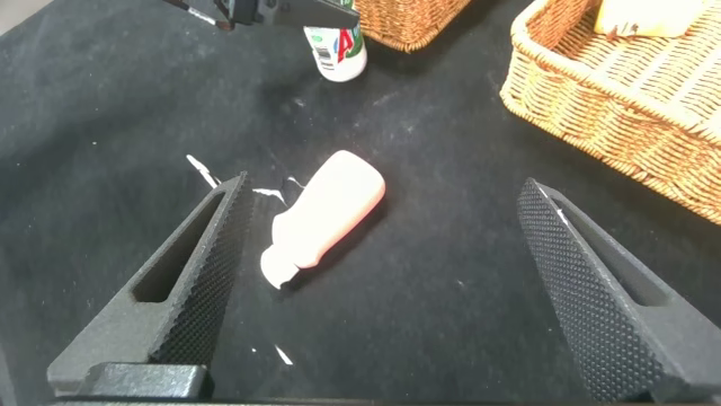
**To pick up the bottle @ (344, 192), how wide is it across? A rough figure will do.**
Approximately 2 in.

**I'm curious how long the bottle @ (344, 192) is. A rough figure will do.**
I'd say 5 in.

